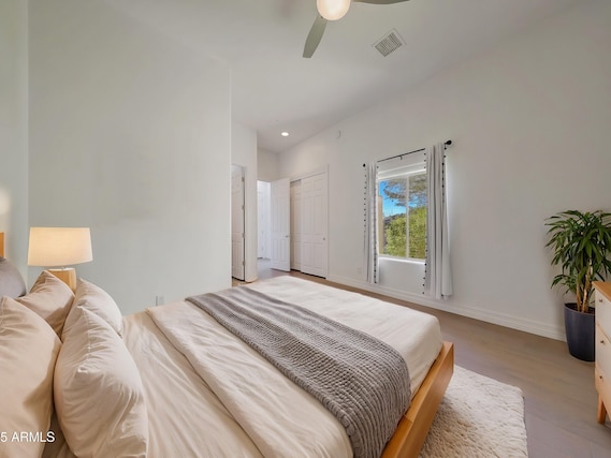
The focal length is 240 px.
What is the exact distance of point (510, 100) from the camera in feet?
7.93

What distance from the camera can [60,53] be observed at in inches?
85.6

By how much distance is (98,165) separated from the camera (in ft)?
7.65

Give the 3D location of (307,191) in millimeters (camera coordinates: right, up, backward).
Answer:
(77, 811, -5242)

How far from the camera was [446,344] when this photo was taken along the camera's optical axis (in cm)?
150

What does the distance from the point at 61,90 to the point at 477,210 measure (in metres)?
4.17

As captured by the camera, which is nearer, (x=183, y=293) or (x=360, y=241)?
(x=183, y=293)

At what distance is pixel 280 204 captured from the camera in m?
5.90

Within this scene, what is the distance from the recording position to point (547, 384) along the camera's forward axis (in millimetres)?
1586

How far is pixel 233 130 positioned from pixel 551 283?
4834 mm

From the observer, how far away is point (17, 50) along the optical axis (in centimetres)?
187

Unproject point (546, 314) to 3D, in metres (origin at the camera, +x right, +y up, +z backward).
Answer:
(2.35, -0.84, -2.21)

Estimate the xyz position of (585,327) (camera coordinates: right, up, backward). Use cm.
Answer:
(223, -78, -177)

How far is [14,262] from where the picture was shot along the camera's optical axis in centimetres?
182

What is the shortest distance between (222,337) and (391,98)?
12.5ft

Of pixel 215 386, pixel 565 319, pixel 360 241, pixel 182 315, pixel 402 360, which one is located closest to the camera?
pixel 215 386

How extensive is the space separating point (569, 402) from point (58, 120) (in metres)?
4.28

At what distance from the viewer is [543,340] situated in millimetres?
2136

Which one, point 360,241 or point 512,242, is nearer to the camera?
point 512,242

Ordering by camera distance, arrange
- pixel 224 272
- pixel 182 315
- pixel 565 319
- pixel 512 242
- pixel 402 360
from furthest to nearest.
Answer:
pixel 224 272, pixel 512 242, pixel 565 319, pixel 182 315, pixel 402 360

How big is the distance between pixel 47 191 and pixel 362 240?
367 cm

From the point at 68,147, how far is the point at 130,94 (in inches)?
29.7

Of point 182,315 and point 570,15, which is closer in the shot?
point 182,315
